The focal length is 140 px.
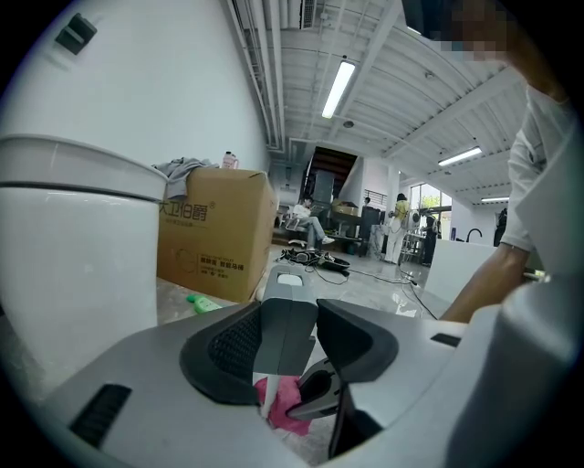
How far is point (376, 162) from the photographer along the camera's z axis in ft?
10.47

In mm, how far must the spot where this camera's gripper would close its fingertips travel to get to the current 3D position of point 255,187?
583

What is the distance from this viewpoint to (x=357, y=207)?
319.3 cm

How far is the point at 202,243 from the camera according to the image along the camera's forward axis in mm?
611

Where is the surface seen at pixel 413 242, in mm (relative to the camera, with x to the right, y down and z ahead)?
(3185, 189, 2812)

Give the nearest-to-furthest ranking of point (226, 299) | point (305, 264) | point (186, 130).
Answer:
point (226, 299) < point (186, 130) < point (305, 264)

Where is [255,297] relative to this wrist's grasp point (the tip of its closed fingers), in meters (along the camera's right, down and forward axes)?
(-0.200, 0.298, 0.616)

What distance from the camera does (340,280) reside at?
122.7 centimetres

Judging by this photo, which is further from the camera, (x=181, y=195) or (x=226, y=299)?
(x=226, y=299)

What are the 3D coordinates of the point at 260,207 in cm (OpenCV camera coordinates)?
(-13.1, -12.9, 61.4)

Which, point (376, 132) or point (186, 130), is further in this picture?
point (376, 132)

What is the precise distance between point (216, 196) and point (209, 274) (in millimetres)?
386

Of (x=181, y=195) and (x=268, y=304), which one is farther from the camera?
(x=181, y=195)

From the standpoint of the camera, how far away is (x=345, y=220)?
287.2cm

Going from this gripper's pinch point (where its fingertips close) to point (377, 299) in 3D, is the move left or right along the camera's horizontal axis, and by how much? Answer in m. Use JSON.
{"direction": "right", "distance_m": 0.652}

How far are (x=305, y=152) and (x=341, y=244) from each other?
114.72 inches

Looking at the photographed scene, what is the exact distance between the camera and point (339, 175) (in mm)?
4193

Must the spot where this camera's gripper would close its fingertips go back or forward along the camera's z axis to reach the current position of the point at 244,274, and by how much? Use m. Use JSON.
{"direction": "forward", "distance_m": 0.523}

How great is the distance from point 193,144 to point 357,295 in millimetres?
1845

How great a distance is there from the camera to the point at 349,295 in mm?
917

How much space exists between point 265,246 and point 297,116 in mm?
3263

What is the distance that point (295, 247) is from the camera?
279.1 centimetres

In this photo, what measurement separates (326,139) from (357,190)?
64.36 inches

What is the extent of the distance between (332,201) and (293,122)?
2.24 m

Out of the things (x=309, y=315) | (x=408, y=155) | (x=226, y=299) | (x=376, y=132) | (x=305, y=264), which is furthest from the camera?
(x=408, y=155)

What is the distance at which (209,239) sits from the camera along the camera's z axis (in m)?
0.61

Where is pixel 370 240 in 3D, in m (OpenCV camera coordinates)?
(2.016, 0.137, 3.103)
